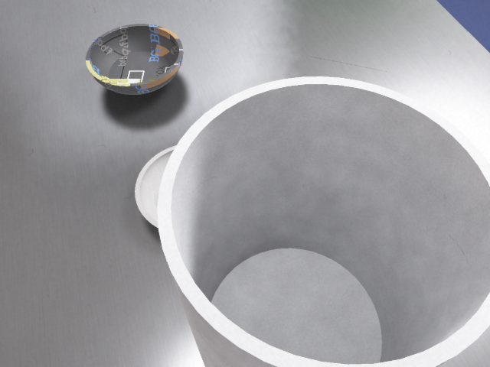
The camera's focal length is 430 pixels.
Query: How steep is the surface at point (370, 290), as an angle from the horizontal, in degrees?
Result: approximately 88°
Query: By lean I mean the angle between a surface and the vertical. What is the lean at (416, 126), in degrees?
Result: approximately 0°
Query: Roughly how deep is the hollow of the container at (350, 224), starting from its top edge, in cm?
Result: approximately 14 cm
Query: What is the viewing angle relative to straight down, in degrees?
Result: approximately 35°
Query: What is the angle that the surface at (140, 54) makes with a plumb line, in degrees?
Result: approximately 88°
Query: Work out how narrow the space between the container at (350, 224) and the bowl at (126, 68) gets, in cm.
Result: approximately 16 cm
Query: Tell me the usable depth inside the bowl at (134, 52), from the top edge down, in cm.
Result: approximately 2 cm
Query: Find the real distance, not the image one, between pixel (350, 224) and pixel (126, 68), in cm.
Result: approximately 25 cm
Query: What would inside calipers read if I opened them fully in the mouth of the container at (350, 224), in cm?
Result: approximately 10 cm
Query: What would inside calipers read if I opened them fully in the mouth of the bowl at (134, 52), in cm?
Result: approximately 7 cm
